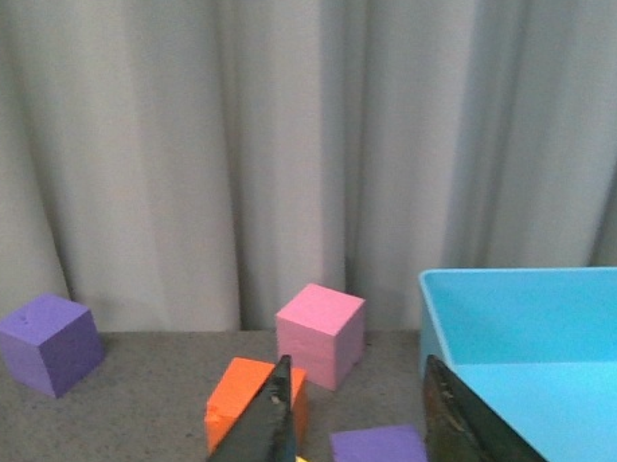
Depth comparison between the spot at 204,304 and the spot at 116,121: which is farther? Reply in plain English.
The spot at 204,304 is the more distant one.
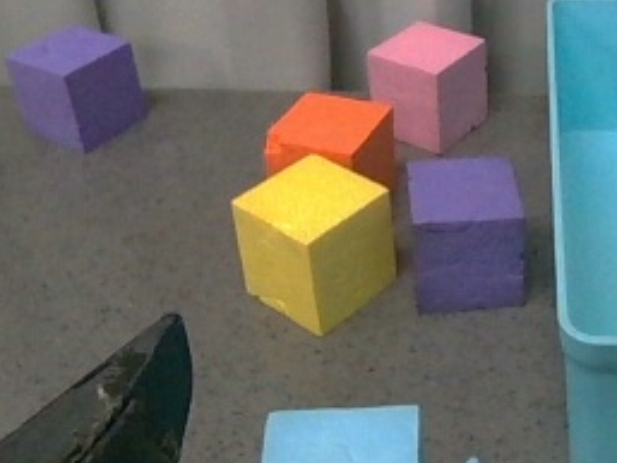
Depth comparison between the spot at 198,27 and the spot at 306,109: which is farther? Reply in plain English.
The spot at 198,27 is the more distant one.
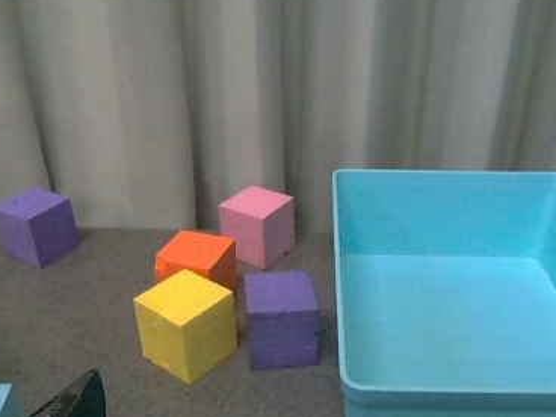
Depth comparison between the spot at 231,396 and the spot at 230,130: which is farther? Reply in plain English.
The spot at 230,130 is the more distant one.
